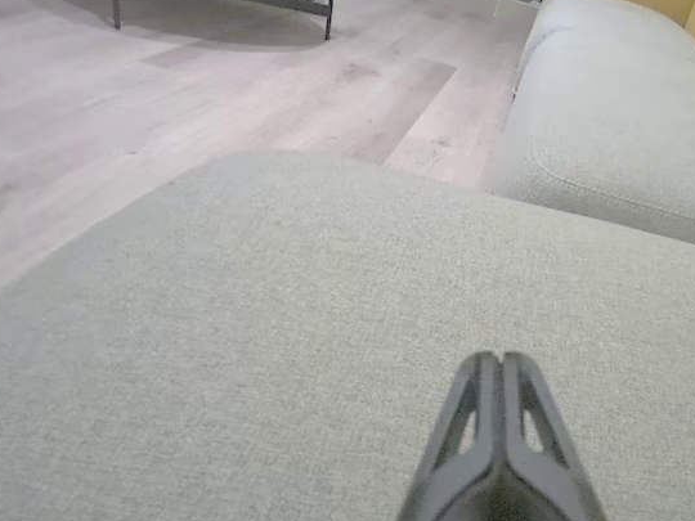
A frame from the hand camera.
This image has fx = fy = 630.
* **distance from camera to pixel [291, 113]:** 1713 millimeters
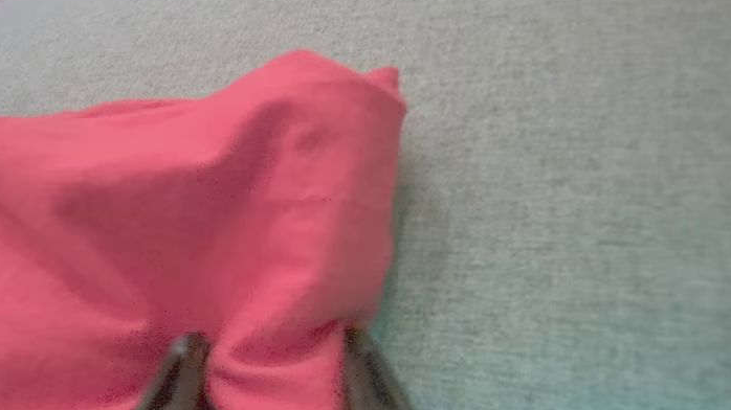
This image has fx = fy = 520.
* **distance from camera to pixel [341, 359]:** 91 millimeters
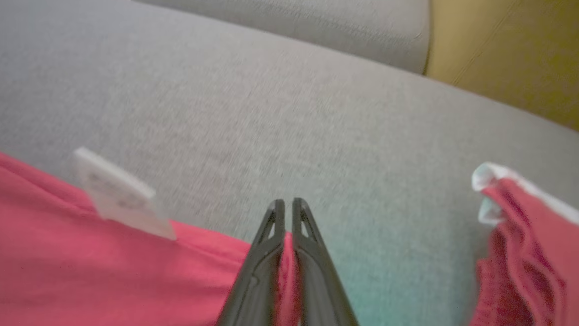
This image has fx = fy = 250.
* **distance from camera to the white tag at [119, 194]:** 107 millimeters
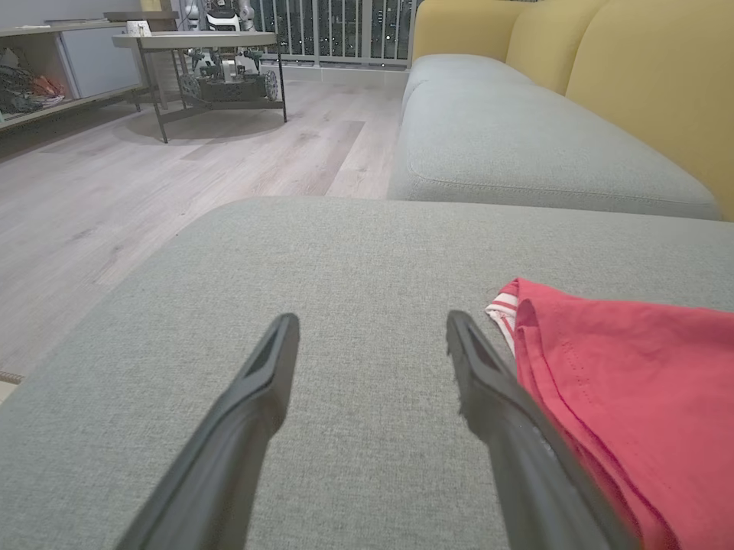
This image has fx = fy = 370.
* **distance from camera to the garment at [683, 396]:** 170 millimeters
